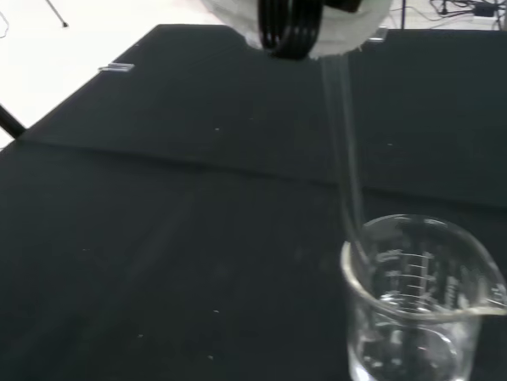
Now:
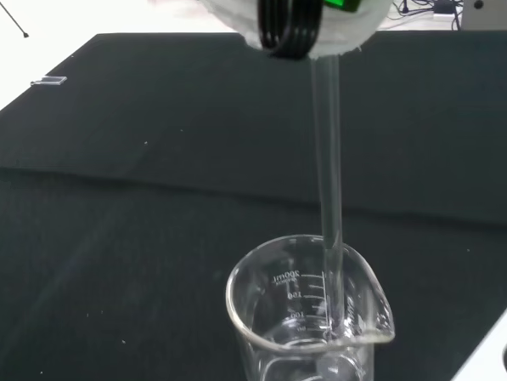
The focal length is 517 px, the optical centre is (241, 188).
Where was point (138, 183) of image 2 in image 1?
[212, 167]
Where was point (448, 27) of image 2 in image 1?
[489, 29]
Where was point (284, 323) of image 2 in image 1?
[380, 299]
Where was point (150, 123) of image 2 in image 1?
[219, 111]
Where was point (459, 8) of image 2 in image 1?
[500, 11]
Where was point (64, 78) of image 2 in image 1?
[132, 65]
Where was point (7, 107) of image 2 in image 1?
[78, 92]
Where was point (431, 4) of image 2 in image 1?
[471, 6]
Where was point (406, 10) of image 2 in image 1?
[445, 12]
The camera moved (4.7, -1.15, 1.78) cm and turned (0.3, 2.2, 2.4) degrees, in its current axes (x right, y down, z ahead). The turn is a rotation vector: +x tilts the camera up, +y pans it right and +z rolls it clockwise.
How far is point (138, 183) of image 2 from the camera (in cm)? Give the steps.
Match in image 1: (212, 167)
Lens distortion: small
With the camera's turn undone = (212, 167) rotated by (-0.3, -2.2, -2.4) degrees = (191, 171)
Parallax in x = 191 − 138 = 53 px
Pixels from centre = 191 − 241 = -50 px
Depth = (focal length × move right − pixels from centre × move ahead) ÷ parallax = (517 × 4.7 − (-50) × 1.78) ÷ 53 = (2429.9 − (-89)) ÷ 53 = 2518.9 ÷ 53 = 47.5 cm
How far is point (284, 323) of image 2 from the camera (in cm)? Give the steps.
Match in image 1: (380, 299)
Lens distortion: small
With the camera's turn undone = (380, 299) rotated by (-0.3, -2.2, -2.4) degrees = (364, 295)
Parallax in x = 364 − 284 = 80 px
Pixels from centre = 364 − 241 = 123 px
Depth = (focal length × move right − pixels from centre × move ahead) ÷ parallax = (517 × 4.7 − 123 × 1.78) ÷ 80 = (2429.9 − 218.94) ÷ 80 = 2210.96 ÷ 80 = 27.6 cm
